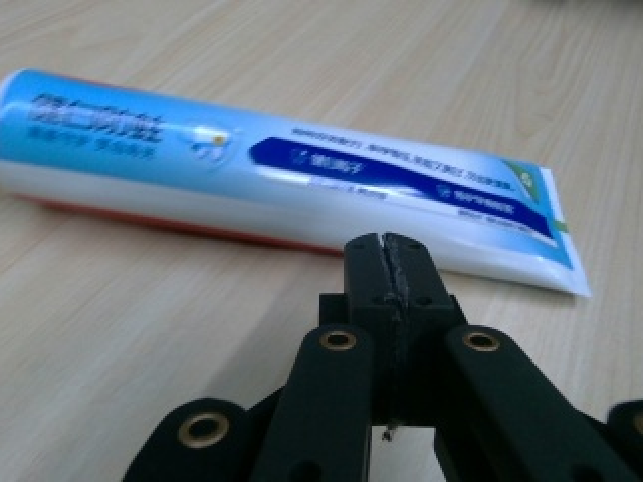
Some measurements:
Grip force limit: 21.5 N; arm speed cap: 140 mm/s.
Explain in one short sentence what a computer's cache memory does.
Cache memory keeps frequently used data close to the processor so it can be reached quickly.
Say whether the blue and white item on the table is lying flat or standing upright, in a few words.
Lying flat
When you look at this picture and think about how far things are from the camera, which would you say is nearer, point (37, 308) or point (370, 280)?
point (370, 280)
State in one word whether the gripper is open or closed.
Closed
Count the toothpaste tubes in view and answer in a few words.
One toothpaste tube
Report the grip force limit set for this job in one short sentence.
The grip force limit is 21.5 N.
